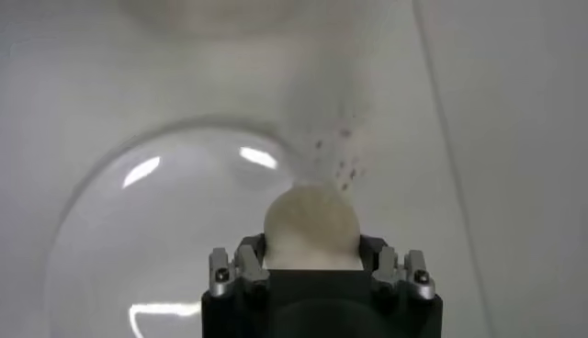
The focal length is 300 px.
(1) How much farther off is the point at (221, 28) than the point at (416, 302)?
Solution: 0.21 metres
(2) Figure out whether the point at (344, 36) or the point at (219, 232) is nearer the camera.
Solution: The point at (219, 232)
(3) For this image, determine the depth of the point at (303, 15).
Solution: 0.38 metres
